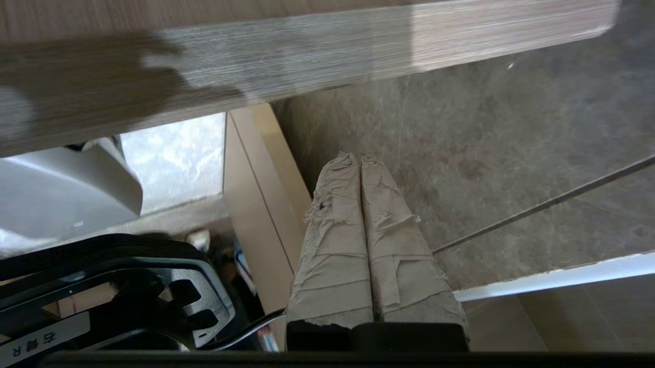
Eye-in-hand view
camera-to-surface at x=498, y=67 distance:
29.4cm.
